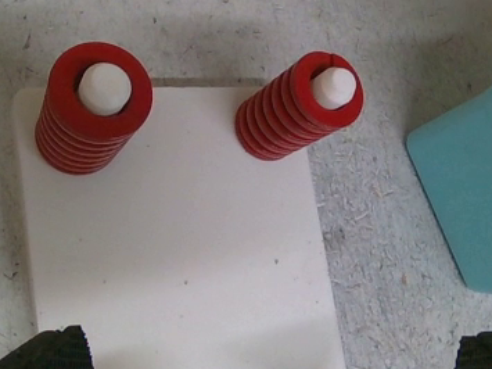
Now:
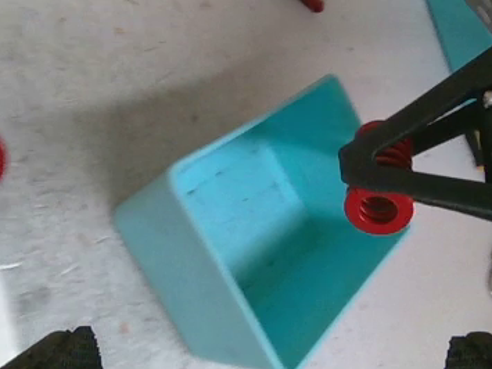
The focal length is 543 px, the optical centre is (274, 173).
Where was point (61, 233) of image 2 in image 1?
[356, 182]
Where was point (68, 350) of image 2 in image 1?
on the gripper
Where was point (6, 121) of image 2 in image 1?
hidden
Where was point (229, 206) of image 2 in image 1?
out of view
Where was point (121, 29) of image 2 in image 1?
out of view
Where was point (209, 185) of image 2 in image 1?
hidden
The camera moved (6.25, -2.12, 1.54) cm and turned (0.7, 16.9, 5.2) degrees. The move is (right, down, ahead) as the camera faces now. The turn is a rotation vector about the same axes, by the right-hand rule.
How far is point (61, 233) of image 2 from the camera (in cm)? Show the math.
Same point in image 1: (356, 182)
Lens distortion: small
Corrected for the turn = (356, 182) rotated by (-0.7, -16.9, -5.2) degrees = (196, 189)
Disparity in x = 196 − 61 = 135 px
Pixels from centre = 196 − 274 = -78 px
Depth = (focal length × move right − pixels from centre × move ahead) / disparity = (543 × 6.25 − (-78) × 1.54) / 135 = (3393.75 − (-120.12)) / 135 = 3513.87 / 135 = 26.0 cm
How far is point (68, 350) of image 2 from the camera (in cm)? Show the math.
Same point in image 1: it moves with the camera, so can't triangulate
Depth ≈ 8.3 cm
